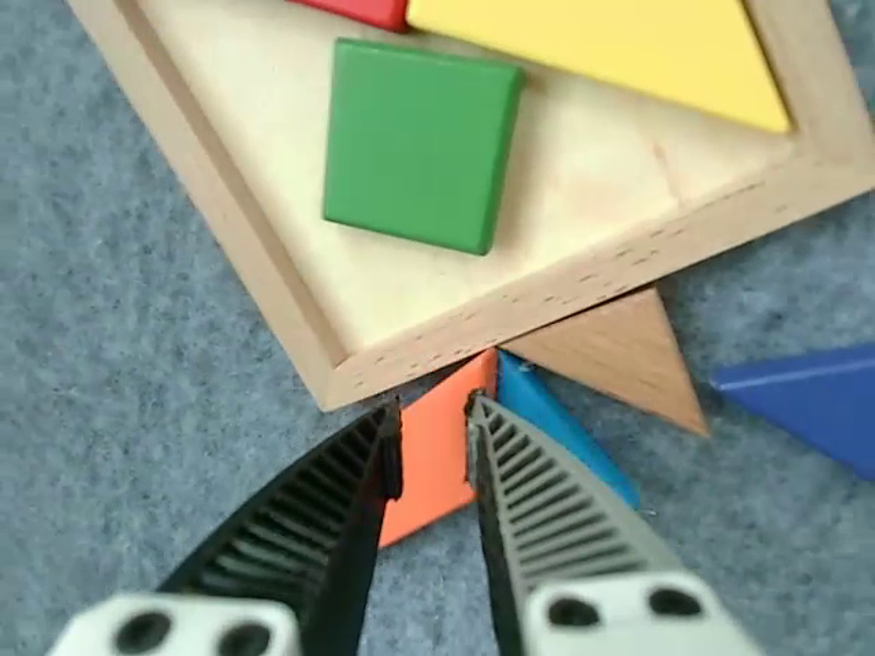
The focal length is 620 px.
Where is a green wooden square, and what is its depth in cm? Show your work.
Location: (423, 144)
Endpoints: (402, 238), (431, 52)
Size in the image = √((431 - 402)² + (238 - 52)²) = 188 px
Actual size ≈ 3.5 cm
Depth = focal length · actual size / size in the image = 620 · 3.5 / 188 = 11.5 cm
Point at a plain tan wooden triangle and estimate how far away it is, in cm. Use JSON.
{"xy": [617, 356], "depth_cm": 12.4}
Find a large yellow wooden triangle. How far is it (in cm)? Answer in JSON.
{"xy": [617, 49], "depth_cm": 10.3}
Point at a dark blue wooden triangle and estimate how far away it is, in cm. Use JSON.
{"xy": [805, 397], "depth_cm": 11.8}
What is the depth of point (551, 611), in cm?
7.3
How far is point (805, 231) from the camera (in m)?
0.115
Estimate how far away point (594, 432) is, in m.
0.141
